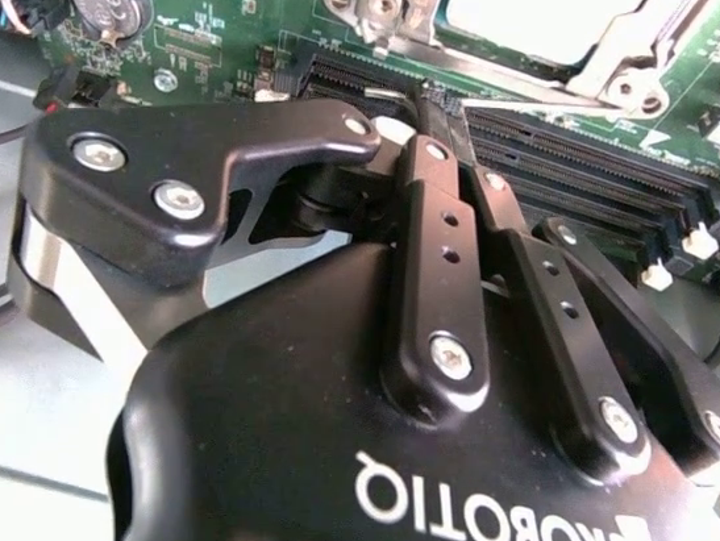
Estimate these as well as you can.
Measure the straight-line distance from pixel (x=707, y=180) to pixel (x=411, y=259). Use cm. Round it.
12 centimetres
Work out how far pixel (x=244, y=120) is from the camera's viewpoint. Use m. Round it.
0.11 metres
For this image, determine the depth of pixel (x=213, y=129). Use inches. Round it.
4 inches
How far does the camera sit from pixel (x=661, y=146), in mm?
155 millimetres
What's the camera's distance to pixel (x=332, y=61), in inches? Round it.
6 inches
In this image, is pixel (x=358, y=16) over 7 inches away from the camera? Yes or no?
no
